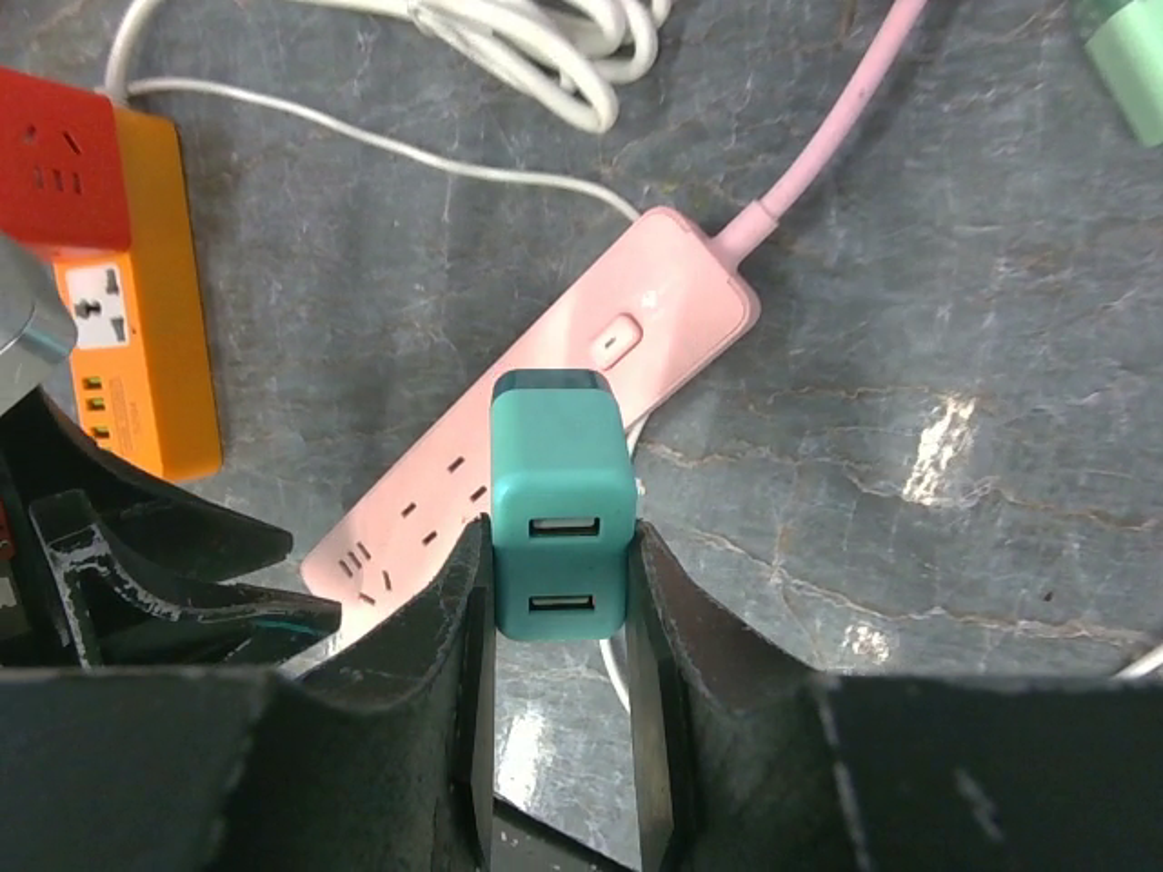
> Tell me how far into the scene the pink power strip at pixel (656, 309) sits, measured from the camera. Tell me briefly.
Estimated at 19.6 cm.
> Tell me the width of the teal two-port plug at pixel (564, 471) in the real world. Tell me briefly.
Looks like 2.5 cm.
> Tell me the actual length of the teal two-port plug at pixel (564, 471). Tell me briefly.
close to 5.5 cm
